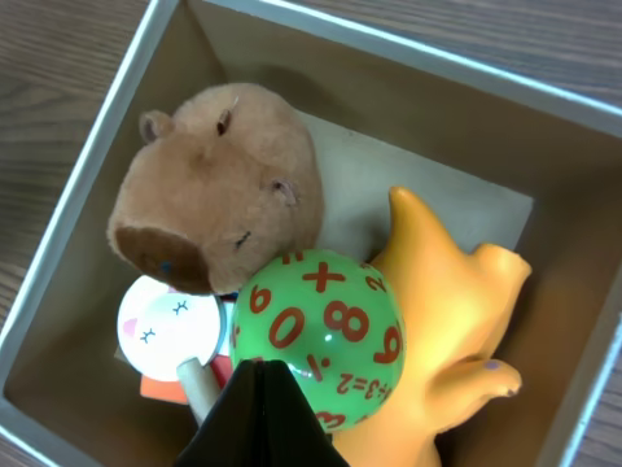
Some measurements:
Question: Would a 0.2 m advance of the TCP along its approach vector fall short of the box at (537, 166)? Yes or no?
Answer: No.

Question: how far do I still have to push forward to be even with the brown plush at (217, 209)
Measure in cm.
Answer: 6.1 cm.

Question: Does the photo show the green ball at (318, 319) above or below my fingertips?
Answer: Above.

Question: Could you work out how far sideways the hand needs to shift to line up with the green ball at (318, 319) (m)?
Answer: 0.019 m to the right.

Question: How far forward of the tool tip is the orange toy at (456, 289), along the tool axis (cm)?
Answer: 7.2 cm.

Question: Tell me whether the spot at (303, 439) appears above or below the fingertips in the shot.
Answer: Below.

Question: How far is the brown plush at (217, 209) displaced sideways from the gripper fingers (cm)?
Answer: 1.3 cm to the left.

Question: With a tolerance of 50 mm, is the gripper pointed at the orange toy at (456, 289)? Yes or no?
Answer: No.

